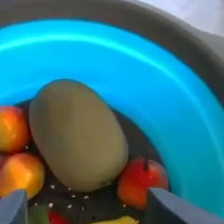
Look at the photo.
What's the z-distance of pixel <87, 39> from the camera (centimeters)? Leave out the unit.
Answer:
21.2
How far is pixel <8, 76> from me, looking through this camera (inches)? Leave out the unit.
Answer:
8.4
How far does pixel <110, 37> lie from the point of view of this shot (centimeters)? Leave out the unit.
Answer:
21.0
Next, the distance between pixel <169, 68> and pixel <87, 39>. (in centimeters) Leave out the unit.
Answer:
5.0
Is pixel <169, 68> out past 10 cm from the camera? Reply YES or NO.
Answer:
YES.
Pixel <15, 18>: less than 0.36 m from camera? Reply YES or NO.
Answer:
YES.
